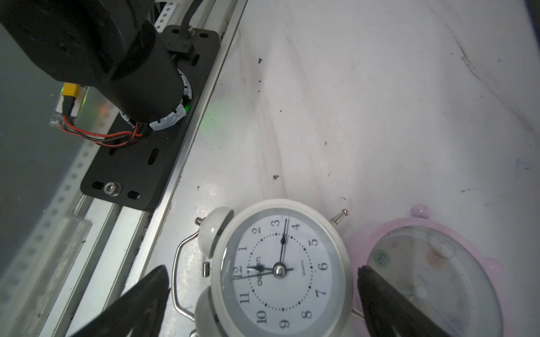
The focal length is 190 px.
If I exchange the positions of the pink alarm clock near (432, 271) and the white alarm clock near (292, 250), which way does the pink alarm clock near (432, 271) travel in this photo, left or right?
left
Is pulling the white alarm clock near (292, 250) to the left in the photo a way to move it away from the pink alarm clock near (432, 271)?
yes
